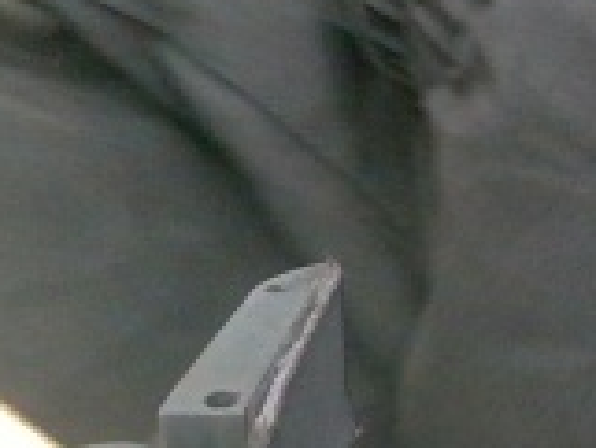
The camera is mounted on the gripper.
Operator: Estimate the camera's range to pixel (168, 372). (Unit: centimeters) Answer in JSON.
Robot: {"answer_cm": 13.2}
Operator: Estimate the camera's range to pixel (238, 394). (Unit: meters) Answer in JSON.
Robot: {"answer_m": 0.074}
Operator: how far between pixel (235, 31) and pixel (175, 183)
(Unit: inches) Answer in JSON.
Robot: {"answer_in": 1.1}
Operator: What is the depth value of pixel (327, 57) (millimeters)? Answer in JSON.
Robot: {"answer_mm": 146}
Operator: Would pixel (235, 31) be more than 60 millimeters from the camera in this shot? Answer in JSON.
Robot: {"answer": true}
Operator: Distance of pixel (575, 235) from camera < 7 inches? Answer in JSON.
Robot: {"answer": true}
